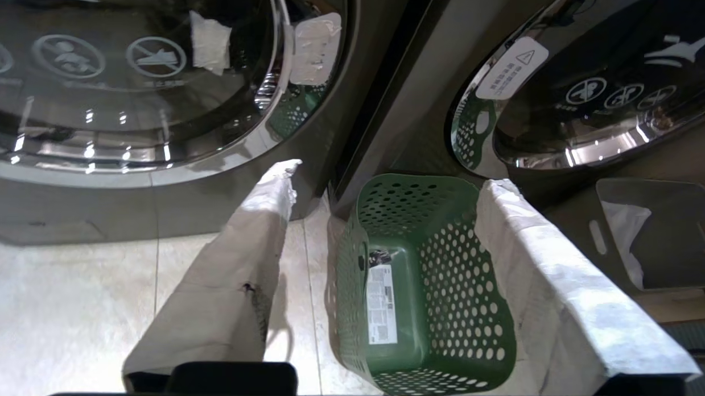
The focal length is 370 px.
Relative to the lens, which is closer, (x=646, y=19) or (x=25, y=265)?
(x=646, y=19)

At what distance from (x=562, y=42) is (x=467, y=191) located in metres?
0.333

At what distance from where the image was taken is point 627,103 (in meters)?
0.635

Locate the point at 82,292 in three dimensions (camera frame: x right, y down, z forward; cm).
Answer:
(-56.0, 19.7, 75.7)

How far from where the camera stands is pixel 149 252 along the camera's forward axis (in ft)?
2.675

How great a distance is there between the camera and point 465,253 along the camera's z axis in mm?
741

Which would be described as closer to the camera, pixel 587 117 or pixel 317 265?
pixel 587 117

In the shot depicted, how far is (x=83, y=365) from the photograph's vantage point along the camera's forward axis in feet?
2.320

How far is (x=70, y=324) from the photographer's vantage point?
729 mm

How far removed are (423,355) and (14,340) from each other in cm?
83.2

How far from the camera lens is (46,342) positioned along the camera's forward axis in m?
0.708

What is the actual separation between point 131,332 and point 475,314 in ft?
2.277

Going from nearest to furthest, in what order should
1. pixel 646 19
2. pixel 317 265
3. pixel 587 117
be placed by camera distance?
pixel 646 19 < pixel 587 117 < pixel 317 265

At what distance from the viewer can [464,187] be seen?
736 millimetres

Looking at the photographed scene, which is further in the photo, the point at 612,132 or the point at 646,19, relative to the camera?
the point at 612,132

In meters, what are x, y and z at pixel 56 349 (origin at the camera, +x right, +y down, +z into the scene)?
(-0.576, 0.294, 0.707)

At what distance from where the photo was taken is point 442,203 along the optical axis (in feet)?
2.593

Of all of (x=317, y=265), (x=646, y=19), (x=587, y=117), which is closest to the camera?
(x=646, y=19)

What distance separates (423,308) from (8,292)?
0.868 m

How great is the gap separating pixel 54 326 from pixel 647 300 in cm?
124.3

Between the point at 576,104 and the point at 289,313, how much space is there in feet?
2.300

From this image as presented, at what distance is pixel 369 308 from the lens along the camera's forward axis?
2.892 ft

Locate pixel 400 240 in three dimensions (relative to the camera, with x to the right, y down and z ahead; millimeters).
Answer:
(121, 109, 954)
